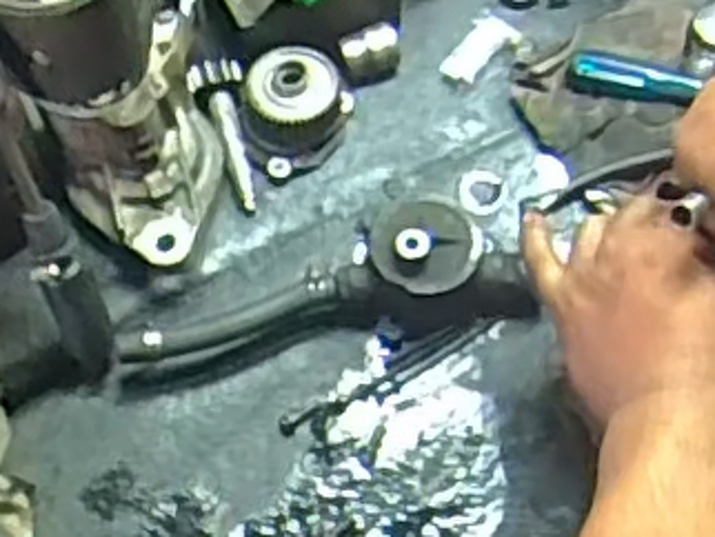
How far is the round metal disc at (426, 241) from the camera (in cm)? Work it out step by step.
Edge pixels: (367, 247), (484, 247)
Actual size ≈ 7.1 cm
Apparent size = 484 - 367 = 117 px
Focal length ≈ 1240 px
Depth = focal length · actual size / apparent size = 1240 · 7.1 / 117 = 75.2 cm
